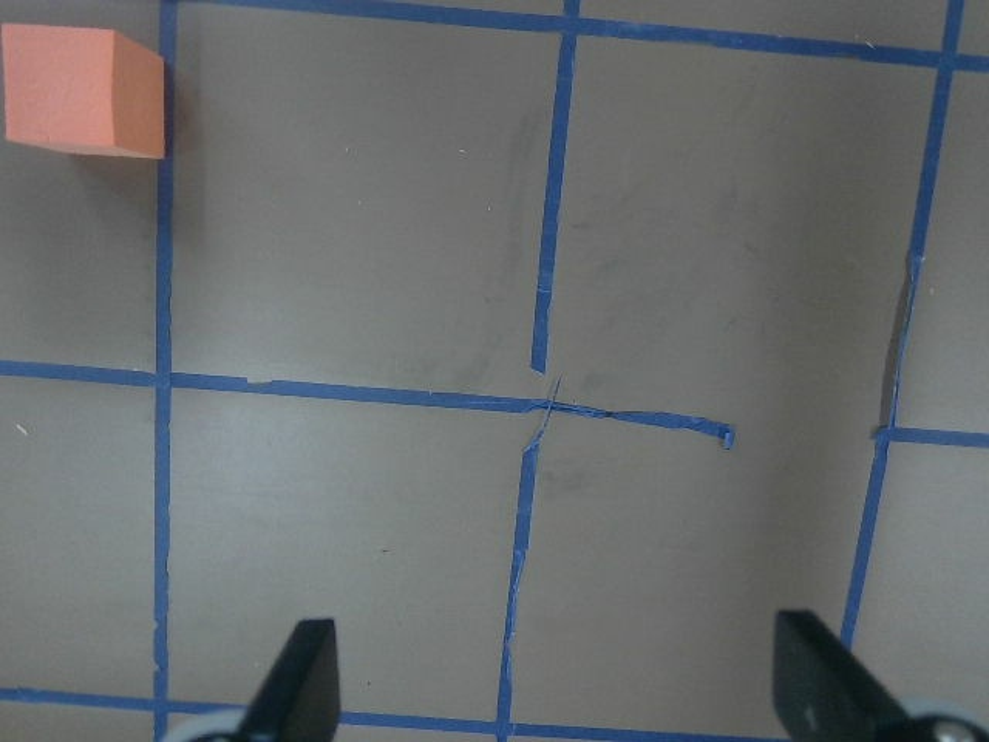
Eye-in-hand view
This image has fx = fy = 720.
Query: What is the remaining forward travel for the fingers to reach the orange block at x=84, y=88? A rough figure will do. Spell it out.
Result: Twenty-four centimetres.
Query: Which way should the end effector shift to line up with the orange block at x=84, y=88, left or right?
Result: Left.
Query: From the hand camera, give the orange block at x=84, y=88's vertical offset from the gripper centerline. A rough figure will do. Spell it out.
Result: Up by nineteen centimetres.
